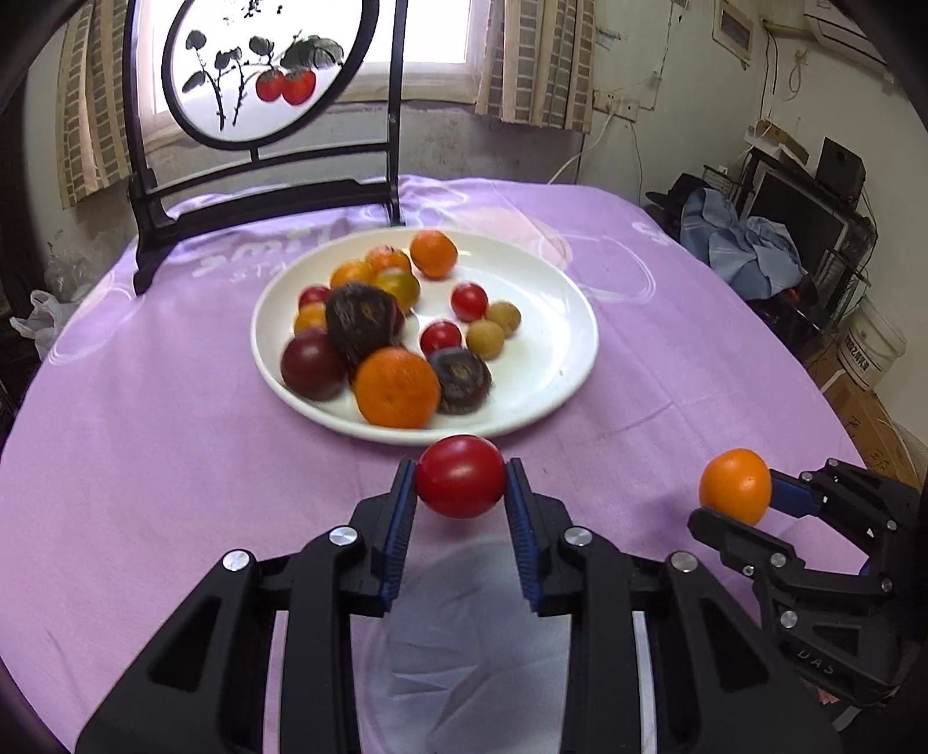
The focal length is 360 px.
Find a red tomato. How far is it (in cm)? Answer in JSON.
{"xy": [461, 476], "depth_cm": 10.8}
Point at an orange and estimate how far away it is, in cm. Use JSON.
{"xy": [735, 486], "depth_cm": 11.2}
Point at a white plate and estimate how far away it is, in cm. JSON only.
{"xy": [557, 348], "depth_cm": 25.7}
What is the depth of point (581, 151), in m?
0.937
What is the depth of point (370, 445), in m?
0.201
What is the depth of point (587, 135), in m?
0.900
